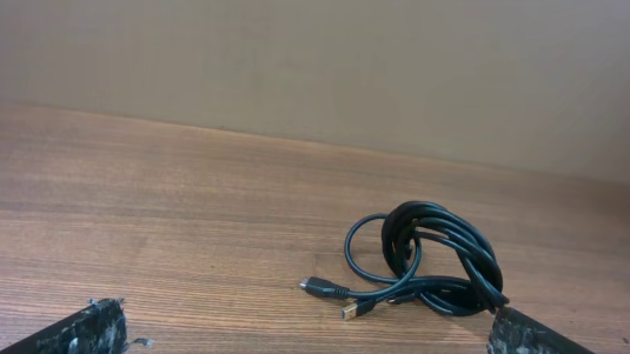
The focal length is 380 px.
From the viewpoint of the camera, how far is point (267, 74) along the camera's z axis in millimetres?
578

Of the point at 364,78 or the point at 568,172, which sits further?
the point at 568,172

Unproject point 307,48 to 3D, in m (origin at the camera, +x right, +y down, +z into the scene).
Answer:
(-0.011, -0.188, 0.564)

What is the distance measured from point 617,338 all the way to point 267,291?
0.34 meters

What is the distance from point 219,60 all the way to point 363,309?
412 mm

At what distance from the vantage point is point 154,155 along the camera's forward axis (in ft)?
1.63

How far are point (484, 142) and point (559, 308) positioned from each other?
34.9 cm

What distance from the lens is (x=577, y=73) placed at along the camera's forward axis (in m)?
0.62

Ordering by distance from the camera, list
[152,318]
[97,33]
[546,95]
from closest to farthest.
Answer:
[152,318] → [97,33] → [546,95]

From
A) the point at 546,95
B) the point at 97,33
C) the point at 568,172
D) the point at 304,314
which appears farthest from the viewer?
the point at 568,172

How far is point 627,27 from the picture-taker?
0.59 m

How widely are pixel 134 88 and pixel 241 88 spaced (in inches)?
6.24

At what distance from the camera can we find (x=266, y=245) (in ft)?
1.26

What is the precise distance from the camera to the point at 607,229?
0.56m

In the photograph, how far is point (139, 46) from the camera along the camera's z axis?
0.54m

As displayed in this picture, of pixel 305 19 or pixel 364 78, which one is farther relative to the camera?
pixel 364 78

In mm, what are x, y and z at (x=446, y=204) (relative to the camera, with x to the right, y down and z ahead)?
(184, 38, 533)

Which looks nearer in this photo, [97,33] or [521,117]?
[97,33]

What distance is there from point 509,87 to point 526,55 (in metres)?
0.05

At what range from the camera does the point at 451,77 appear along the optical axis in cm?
60.5

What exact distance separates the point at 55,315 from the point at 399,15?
53.3 centimetres

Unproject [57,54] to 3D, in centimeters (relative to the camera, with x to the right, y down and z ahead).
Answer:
(-36.4, -17.3, 53.6)

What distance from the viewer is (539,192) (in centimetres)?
62.7
